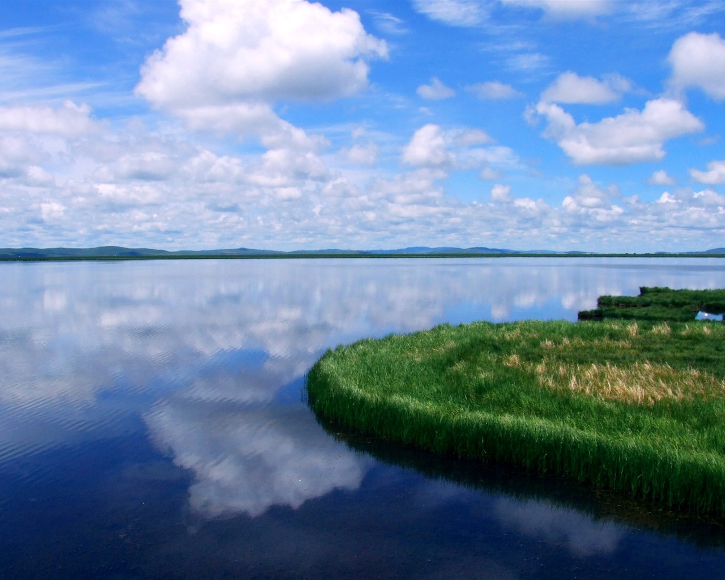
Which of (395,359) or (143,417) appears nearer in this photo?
(143,417)

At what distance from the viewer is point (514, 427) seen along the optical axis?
16469 mm

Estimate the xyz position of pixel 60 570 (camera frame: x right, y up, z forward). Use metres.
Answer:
(-6.29, -5.85, 11.30)

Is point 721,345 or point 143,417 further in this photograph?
point 721,345

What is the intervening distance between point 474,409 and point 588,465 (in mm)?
4272

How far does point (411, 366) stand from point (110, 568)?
1501 centimetres

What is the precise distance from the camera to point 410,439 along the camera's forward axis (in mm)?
18078

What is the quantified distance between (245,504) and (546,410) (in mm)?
9926

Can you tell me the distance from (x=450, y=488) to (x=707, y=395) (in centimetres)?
998

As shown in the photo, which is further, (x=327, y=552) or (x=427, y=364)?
(x=427, y=364)

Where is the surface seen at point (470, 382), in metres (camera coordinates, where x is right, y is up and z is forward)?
(4.19, -3.59, 21.05)

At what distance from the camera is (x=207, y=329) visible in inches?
1668

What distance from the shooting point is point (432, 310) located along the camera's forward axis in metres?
54.3

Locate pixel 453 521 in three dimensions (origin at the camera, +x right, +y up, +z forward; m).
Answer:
(2.28, -5.76, 13.49)

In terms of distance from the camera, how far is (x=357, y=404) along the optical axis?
1995 cm

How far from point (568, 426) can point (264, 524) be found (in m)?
9.19

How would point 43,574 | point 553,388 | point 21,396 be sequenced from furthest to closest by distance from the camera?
point 21,396 → point 553,388 → point 43,574

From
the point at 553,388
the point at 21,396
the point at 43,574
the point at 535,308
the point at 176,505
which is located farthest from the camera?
the point at 535,308

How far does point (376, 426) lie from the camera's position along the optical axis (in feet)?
62.5

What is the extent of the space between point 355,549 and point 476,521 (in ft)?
10.7

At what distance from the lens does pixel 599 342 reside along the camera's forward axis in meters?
28.1

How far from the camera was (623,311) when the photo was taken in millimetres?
43031

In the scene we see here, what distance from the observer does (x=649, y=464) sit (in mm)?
13953
